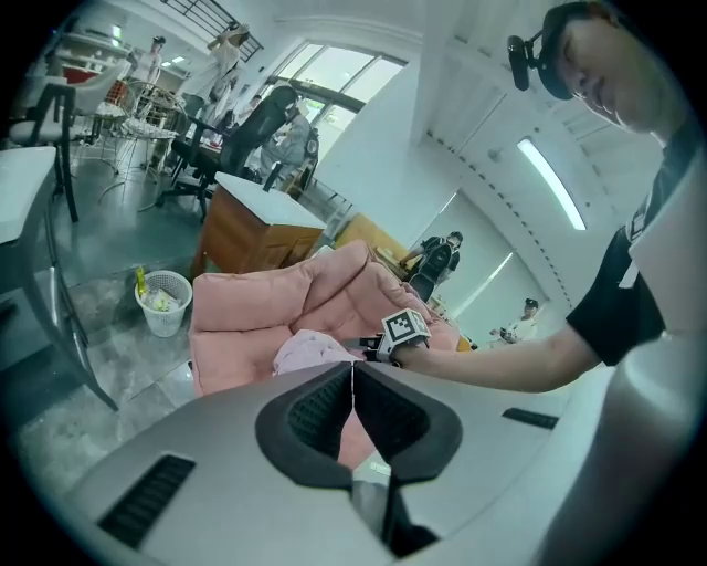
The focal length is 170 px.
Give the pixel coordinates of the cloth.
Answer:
(309, 352)

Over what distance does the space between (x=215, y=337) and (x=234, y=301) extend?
0.424 feet

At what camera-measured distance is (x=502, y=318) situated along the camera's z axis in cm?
306.4

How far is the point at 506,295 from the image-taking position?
2.923 meters

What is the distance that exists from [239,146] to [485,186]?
3.670 meters

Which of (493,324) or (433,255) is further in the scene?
(493,324)

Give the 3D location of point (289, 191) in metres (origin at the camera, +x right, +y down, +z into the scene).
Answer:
(-1.075, -1.551, 2.630)

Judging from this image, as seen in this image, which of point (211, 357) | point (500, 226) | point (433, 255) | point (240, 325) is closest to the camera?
point (211, 357)

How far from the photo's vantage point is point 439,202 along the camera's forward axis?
2670mm

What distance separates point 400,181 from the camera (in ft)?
8.790

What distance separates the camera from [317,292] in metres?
0.704

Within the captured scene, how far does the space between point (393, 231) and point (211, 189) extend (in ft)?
8.922

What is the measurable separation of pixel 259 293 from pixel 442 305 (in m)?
2.704

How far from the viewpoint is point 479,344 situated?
3.322 metres

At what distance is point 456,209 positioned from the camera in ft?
8.881

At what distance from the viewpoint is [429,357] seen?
31.2cm

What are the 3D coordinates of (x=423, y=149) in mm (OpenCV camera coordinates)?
(1294, -2352, 2421)

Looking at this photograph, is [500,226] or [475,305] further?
[475,305]
